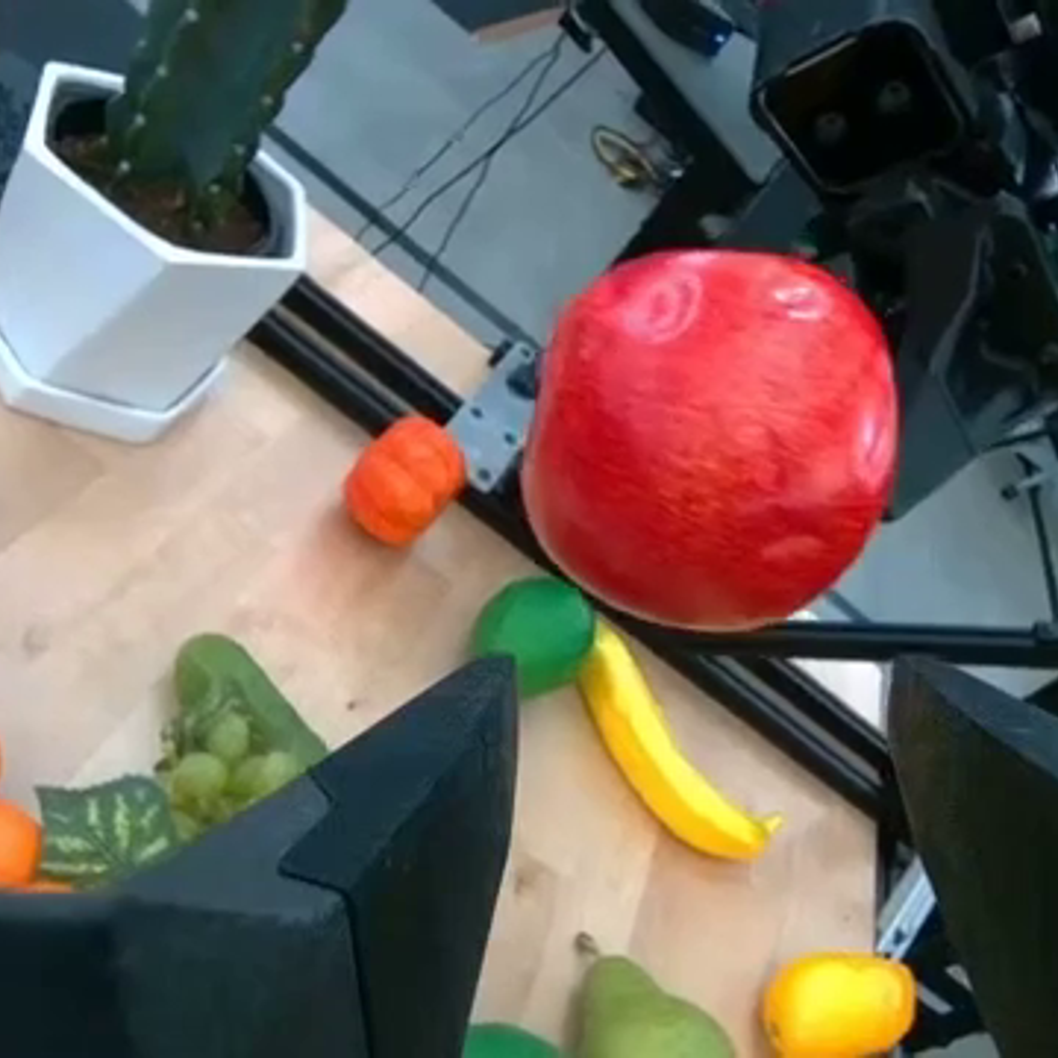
### How wide should I open the fingers to get around the large round red fruit, in centimetres? Leave out the unit.
6.9

### depth of the white potted green cactus
[centimetres] Leave out the unit.
43.9

### Checking: how far is the large round red fruit at pixel (x=715, y=439) from the yellow banana at pixel (x=662, y=753), in centimetres? Leave out the unit.
44.4

### Could you check which is nearer to the camera, the yellow banana or the large round red fruit?
large round red fruit

